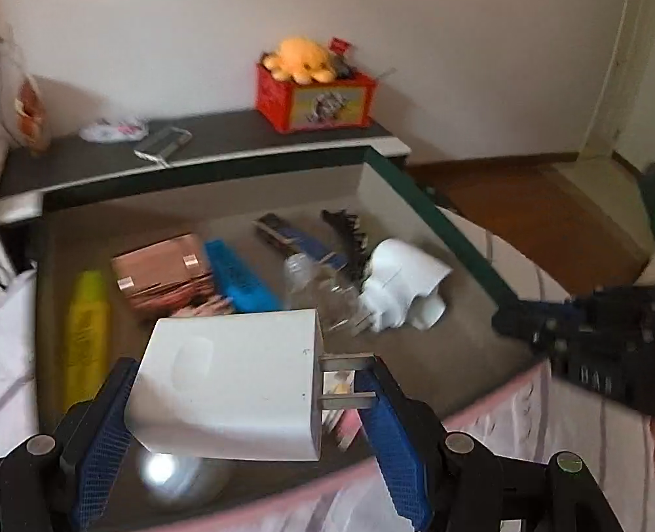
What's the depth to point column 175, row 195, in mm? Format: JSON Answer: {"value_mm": 287}
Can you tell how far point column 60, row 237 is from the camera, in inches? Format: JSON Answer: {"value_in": 9.6}
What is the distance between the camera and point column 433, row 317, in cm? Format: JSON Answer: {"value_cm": 27.7}
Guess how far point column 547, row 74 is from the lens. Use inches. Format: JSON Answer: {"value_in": 75.2}
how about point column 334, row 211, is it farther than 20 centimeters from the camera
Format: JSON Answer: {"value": true}
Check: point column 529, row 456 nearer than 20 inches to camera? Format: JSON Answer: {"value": true}
